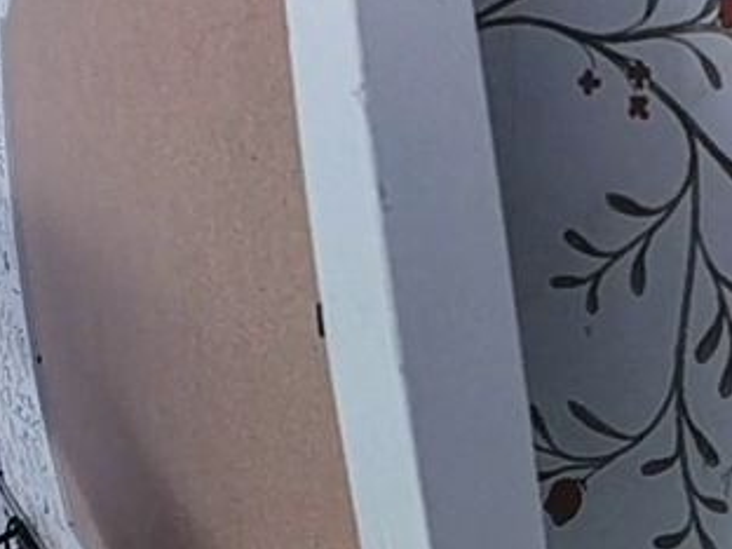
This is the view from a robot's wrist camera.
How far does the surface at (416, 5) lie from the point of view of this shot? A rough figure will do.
8 cm.

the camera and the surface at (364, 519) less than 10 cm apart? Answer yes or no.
Yes.

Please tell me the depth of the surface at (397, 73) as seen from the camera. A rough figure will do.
8 cm.

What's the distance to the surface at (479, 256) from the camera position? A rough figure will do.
8 cm.

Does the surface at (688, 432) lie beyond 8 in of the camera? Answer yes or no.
No.

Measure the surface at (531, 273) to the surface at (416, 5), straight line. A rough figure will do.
7 cm.

